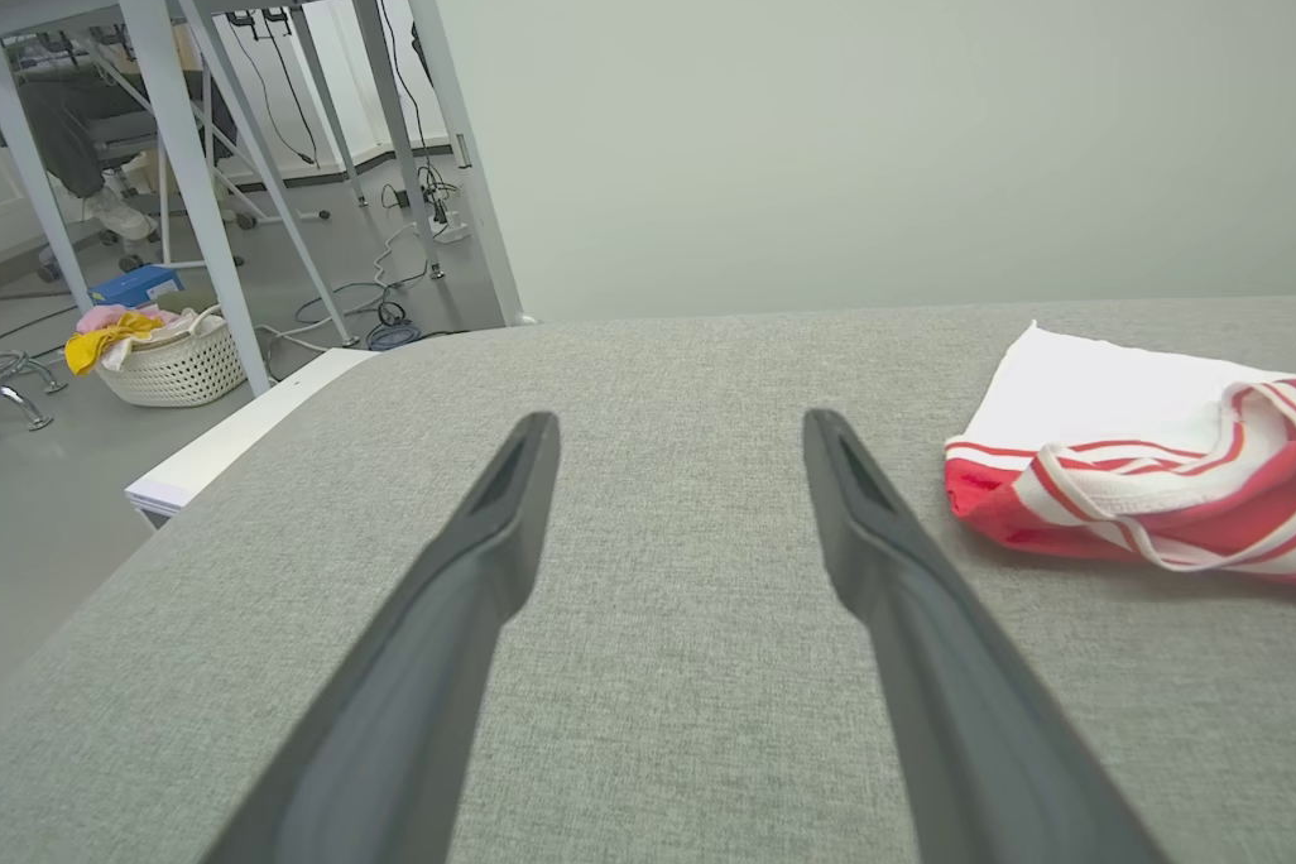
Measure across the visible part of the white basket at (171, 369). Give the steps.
Physical size: about 13.0 cm
Opposite edges: (159, 343), (187, 405)
Apparent size = sqrt((187 - 159)^2 + (405 - 343)^2) = 68 px
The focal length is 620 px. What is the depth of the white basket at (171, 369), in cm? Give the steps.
Depth = focal length * physical size / apparent size = 620 * 13.0 / 68 = 118.5 cm
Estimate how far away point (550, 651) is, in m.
0.217
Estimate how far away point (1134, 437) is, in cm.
24.4
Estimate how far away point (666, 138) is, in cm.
59.8
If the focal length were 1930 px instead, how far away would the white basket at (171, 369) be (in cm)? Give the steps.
Depth = focal length * physical size / apparent size = 1930 * 13.0 / 68 = 369.0 cm
